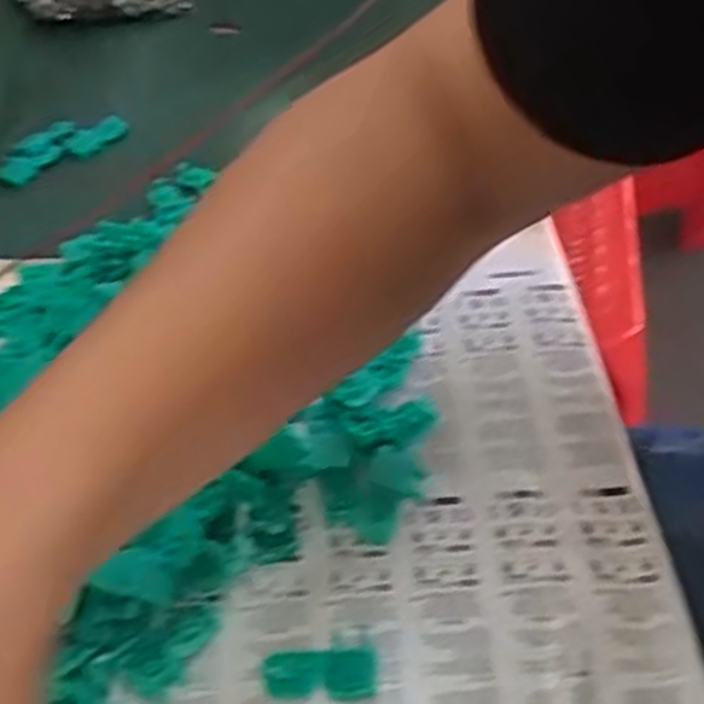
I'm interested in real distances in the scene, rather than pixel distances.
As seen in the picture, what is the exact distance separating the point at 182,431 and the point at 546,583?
7.83 inches

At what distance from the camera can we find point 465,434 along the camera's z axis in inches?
17.48

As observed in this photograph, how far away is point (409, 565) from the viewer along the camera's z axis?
15.62 inches

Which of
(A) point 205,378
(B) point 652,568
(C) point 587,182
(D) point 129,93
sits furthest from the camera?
(D) point 129,93

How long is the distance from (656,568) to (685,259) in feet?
1.720

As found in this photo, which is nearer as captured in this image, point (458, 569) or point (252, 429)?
point (252, 429)

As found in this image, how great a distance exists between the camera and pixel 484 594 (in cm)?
38.5

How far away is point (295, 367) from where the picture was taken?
29.7cm

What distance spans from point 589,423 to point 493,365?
0.055 m

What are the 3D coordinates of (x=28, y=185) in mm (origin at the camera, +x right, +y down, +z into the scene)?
(-212, -109, 609)

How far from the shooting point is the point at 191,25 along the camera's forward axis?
750mm

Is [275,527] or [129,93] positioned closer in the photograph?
[275,527]

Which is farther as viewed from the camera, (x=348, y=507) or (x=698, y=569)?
(x=698, y=569)

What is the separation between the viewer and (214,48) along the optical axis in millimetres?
734

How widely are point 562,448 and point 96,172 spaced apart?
0.370m

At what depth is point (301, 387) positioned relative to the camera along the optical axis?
30.6 cm

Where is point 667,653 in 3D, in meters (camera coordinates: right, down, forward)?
(0.117, 0.113, 0.368)

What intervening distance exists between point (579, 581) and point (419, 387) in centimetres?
12.0

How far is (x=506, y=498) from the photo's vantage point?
1.369 ft

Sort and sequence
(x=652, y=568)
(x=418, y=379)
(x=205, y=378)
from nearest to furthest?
(x=205, y=378)
(x=652, y=568)
(x=418, y=379)

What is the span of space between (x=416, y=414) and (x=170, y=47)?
1.424ft

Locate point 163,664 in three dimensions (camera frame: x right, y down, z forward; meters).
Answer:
(-0.074, 0.123, 0.368)

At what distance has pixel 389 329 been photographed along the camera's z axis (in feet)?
1.125
